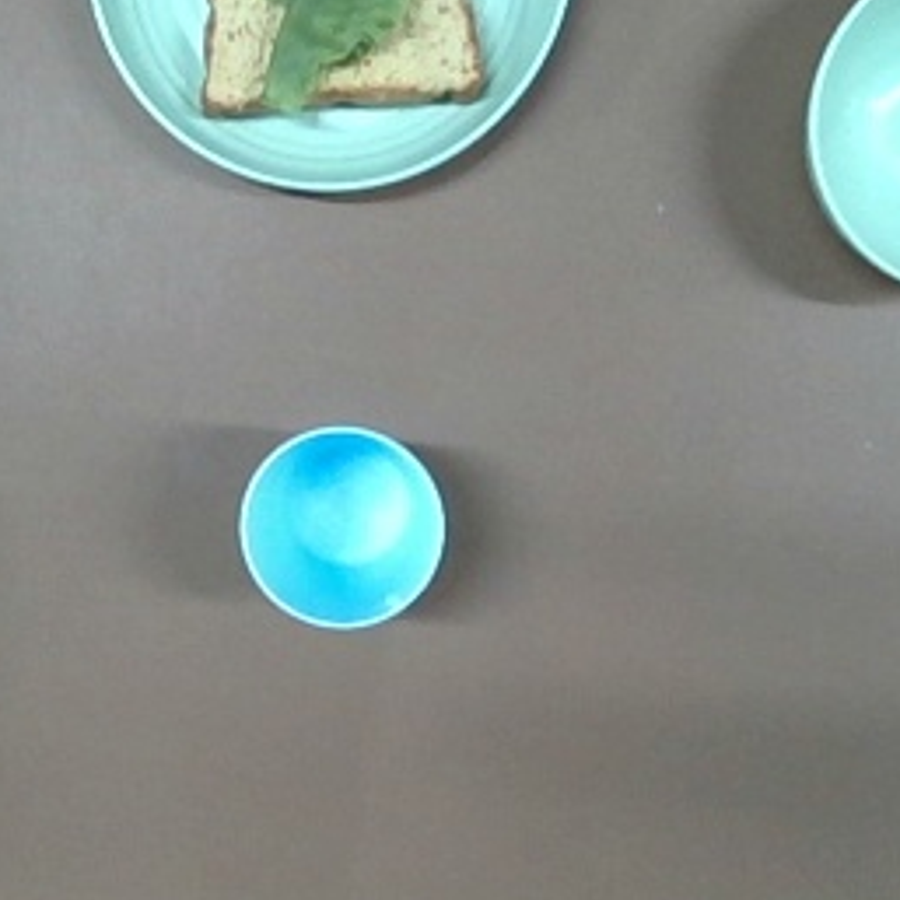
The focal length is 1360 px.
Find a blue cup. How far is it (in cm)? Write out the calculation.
Location: (337, 509)
Edges: (343, 428), (343, 628)
Size in the image = 628 - 428 = 200 px
Real size ~ 8.3 cm
Distance = focal length * real size / size in the image = 1360 * 8.3 / 200 = 56.4 cm
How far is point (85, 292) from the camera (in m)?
0.59
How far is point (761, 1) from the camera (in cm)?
56.3
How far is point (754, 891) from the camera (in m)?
0.61
